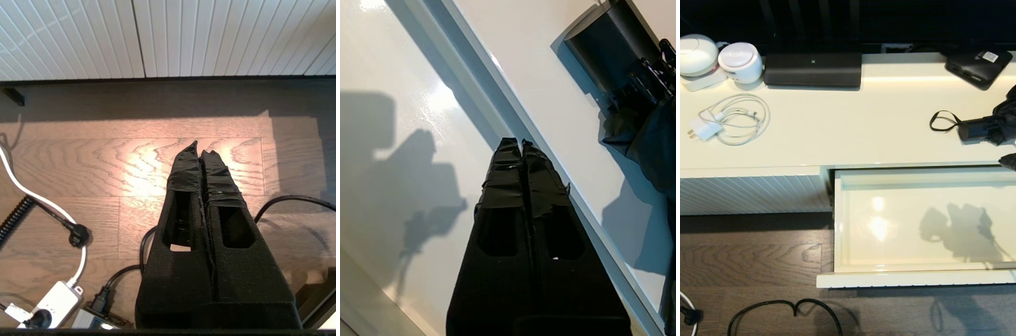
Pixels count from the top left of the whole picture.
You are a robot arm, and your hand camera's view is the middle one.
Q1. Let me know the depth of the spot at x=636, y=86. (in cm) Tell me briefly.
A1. Estimated at 20.6 cm.

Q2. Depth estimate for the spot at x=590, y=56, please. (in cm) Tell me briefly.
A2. Somewhere near 20.3 cm.

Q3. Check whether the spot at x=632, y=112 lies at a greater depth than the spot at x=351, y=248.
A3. no

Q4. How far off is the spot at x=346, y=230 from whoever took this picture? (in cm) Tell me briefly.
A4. Roughly 29.7 cm.

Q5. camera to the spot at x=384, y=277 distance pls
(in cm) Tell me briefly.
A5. Roughly 31.4 cm.

